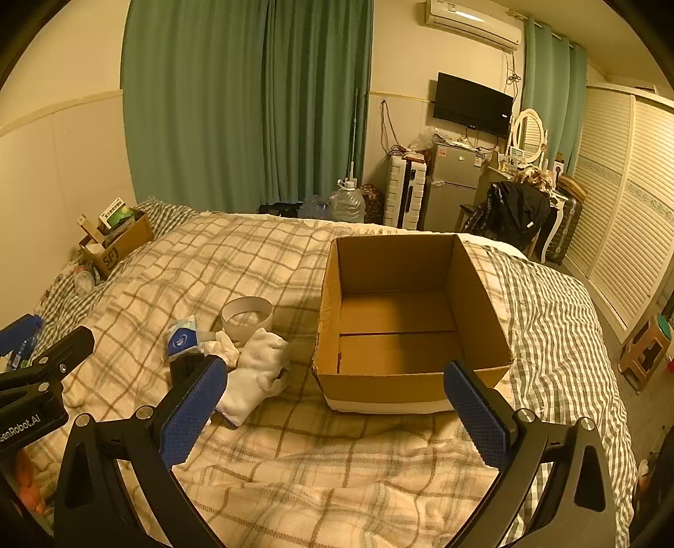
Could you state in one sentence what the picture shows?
The picture shows a robotic gripper over a bed with checked bedding, on which an open cardboard box and several small items are placed.
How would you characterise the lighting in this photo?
The room is lit with a warm, yellowish light, and the corners of the image are dark.
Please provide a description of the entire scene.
The photo shows a bedroom in which a bed with checked bedding holds an open, empty cardboard box, a pale ring, a bundle of white fabric and a few other small items. Black gripper jaws with blue pads reach in from the bottom of the view. Behind the bed are green curtains, a small refrigerator, a wall-mounted screen, an air conditioner and a white louvred wardrobe.
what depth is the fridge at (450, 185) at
approx. 178.7 centimeters
